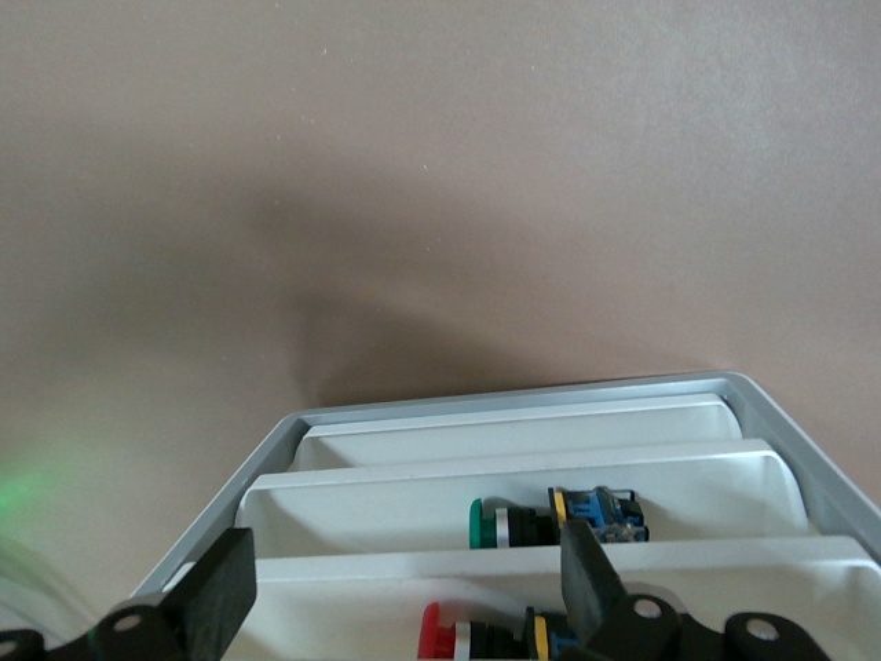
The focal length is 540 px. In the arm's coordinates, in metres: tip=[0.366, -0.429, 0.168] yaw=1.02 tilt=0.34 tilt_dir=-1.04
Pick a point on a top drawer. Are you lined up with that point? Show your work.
Top drawer: at (525, 428)
Going straight down, the gripper lands at: (473, 331)
Gap right in the image ≈ 0.033 m
Gap up in the image ≈ -0.048 m
Image right, in the arm's axes = (cos(yaw), sin(yaw)) = (cos(1.02), sin(1.02)) = (0.523, 0.852)
Image up, in the arm's axes = (-sin(yaw), cos(yaw)) = (-0.852, 0.523)
Move = gap right × image right + gap up × image up = 0.033 × (0.523, 0.852) + (-0.048) × (-0.852, 0.523) = (0.058, 0.003) m
Goal = tip + move = (0.366, -0.429) + (0.058, 0.003) = (0.424, -0.426) m
Length of the move = √(0.058² + 0.003²) = 0.058 m
Lined up (within 0.02 m)? 0.058 ≥ 0.02, so no
